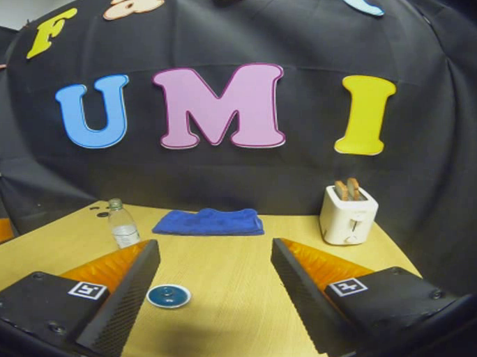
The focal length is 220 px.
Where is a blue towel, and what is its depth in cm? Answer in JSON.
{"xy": [209, 223], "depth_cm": 69.6}
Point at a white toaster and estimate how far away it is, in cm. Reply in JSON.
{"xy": [346, 216], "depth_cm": 46.6}
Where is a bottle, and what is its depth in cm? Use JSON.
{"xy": [123, 225], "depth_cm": 44.9}
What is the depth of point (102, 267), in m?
0.100
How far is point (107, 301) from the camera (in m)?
0.066
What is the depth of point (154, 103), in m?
0.659
